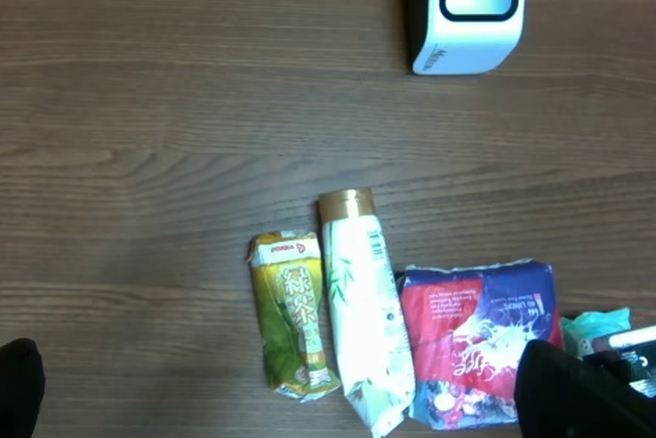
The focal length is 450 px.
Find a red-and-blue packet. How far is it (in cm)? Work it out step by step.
Position in the image: (481, 309)
Opposite edges: (477, 267), (490, 425)
Span in pixels = √((490 − 477)² + (425 − 267)²) = 159 px
Physical span ≈ 12.5 cm
Distance = focal length × physical span / span in pixels = 450 × 12.5 / 159 = 35.4 cm
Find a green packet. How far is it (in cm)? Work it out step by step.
Position in the image: (287, 257)
Opposite edges: (281, 233), (306, 400)
Span in pixels = √((306 − 281)² + (400 − 233)²) = 169 px
Physical span ≈ 13.5 cm
Distance = focal length × physical span / span in pixels = 450 × 13.5 / 169 = 35.9 cm
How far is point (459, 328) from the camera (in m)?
0.357
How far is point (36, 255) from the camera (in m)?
0.401
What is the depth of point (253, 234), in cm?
41.8
